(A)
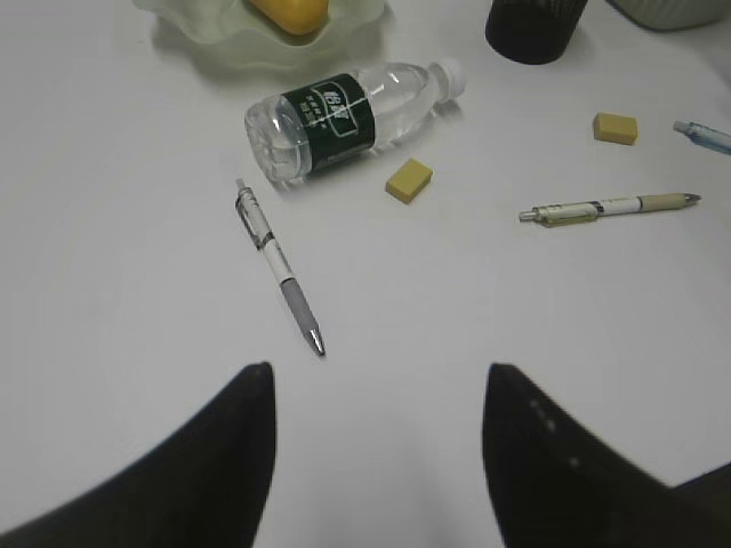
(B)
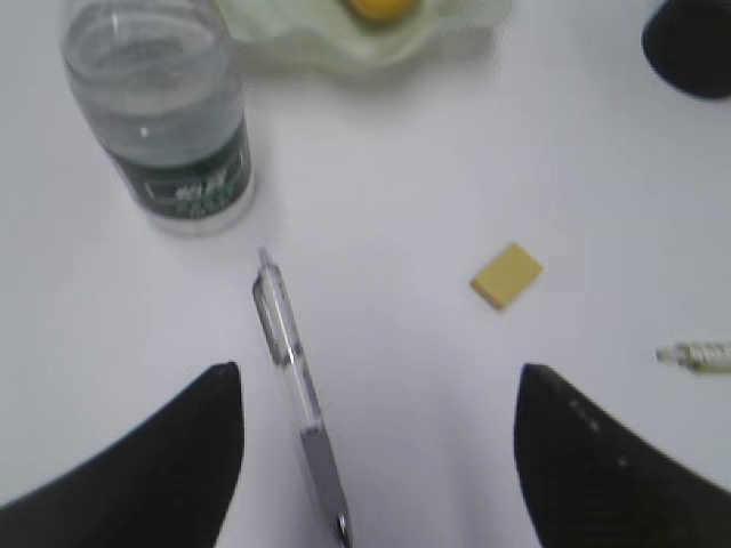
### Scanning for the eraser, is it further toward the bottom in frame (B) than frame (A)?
yes

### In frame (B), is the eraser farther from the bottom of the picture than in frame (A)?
no

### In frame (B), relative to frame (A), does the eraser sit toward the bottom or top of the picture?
bottom

